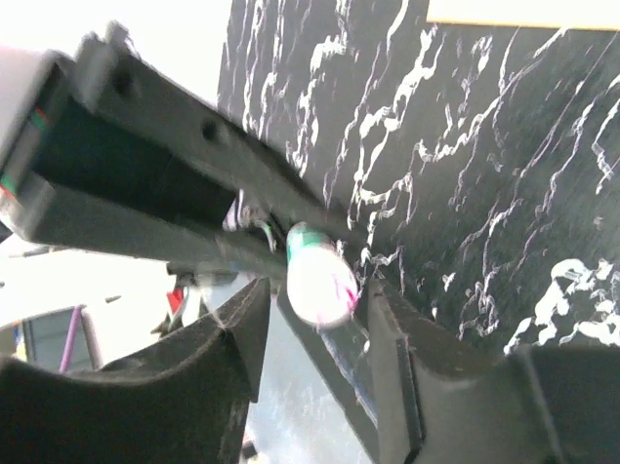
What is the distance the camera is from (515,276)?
0.924ft

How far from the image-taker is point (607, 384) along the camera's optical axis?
0.100 ft

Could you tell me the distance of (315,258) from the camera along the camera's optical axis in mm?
135

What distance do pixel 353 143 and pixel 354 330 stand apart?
0.201 meters

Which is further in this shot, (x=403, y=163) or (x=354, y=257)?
(x=354, y=257)

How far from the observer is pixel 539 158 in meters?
0.254

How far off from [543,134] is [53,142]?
25.3 centimetres

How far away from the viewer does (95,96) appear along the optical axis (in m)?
0.136

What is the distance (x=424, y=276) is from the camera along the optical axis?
35.7 centimetres

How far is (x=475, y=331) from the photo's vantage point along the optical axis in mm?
317

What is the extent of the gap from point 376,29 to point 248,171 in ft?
0.847

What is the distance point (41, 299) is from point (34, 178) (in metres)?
0.352

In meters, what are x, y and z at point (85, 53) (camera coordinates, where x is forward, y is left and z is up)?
(0.143, 0.073, 0.058)

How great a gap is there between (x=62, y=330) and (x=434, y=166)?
2.721m

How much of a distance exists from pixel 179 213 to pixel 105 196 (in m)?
0.038

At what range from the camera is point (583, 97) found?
227 mm

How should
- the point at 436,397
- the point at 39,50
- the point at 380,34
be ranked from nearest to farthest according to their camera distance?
the point at 436,397, the point at 39,50, the point at 380,34

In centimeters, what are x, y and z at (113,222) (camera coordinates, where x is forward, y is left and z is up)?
(15.4, 6.9, 0.3)

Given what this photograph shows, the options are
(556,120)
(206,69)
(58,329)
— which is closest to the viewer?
(556,120)

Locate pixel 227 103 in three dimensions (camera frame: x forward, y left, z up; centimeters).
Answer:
(66.4, 12.6, 19.8)

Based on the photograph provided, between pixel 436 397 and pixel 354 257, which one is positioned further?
pixel 354 257

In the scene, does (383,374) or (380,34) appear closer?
(383,374)

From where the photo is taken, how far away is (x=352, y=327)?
465mm
